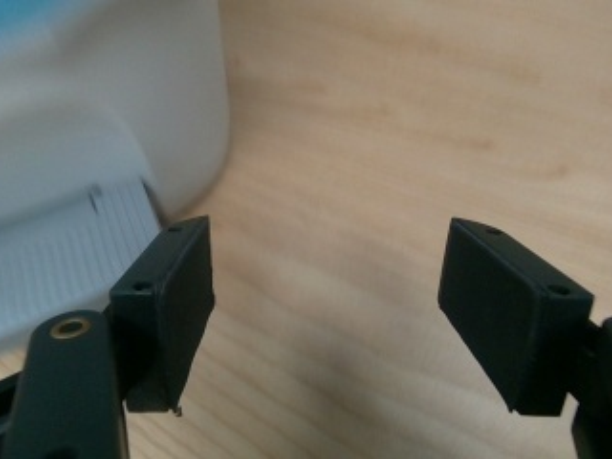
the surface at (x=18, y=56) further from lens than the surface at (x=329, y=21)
No.
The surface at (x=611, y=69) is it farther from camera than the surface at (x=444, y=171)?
Yes.
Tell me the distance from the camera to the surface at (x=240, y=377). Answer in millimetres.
Roughly 137 millimeters.
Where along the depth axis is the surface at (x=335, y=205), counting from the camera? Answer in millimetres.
Roughly 175 millimeters.
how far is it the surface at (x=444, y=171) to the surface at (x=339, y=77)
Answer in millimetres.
Roughly 76 millimeters.
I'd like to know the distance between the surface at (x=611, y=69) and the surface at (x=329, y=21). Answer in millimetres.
Roughly 153 millimeters.
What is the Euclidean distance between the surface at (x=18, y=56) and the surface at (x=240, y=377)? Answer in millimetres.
Roughly 108 millimeters.
